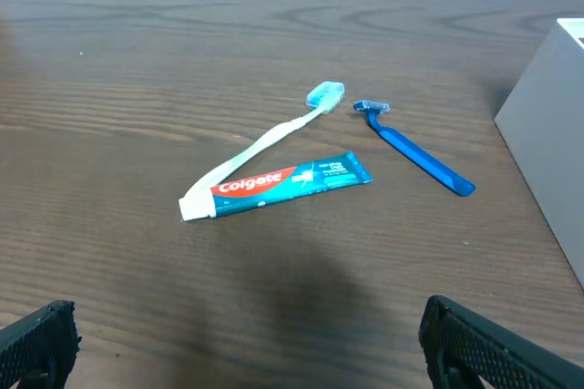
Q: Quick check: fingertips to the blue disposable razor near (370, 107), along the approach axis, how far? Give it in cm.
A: approx. 25.3 centimeters
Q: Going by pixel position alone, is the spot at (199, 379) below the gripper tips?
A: yes
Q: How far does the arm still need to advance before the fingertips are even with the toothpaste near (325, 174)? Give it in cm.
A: approx. 18.1 centimeters
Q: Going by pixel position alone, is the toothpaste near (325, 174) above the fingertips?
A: yes
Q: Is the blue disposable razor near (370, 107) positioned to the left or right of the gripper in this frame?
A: right
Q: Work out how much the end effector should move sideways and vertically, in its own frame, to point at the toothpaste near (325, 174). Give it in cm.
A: 6.4 centimeters to the right, then 3.8 centimeters down
